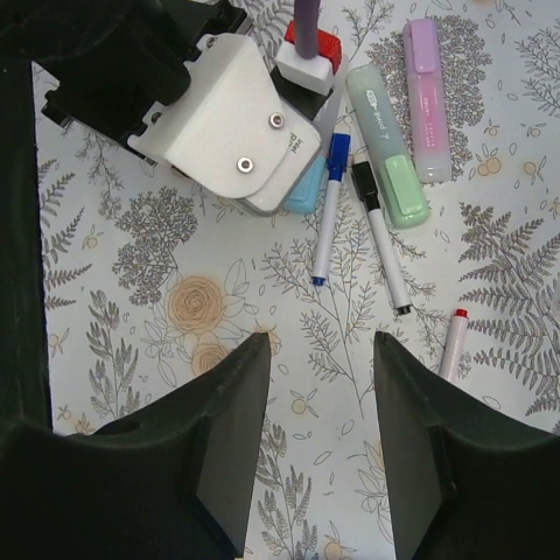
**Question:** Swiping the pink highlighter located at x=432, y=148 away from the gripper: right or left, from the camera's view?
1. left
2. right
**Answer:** 2

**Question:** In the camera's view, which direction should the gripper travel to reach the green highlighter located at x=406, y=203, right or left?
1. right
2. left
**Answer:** 1

